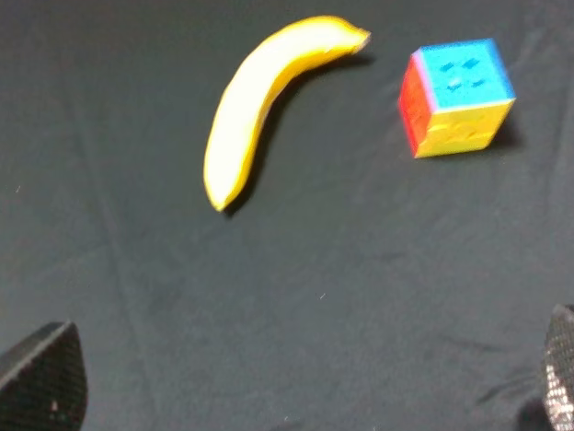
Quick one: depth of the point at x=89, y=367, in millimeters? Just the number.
346

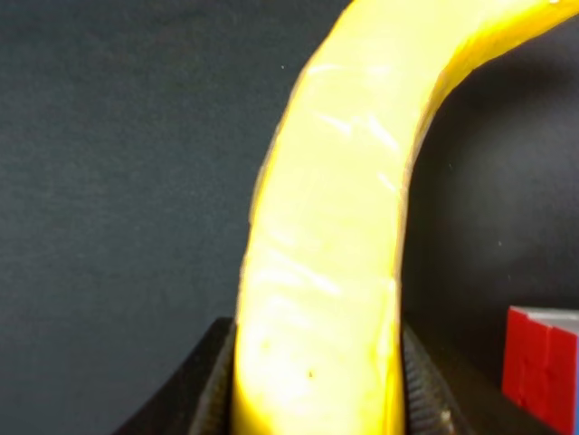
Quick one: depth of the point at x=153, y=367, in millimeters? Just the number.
232

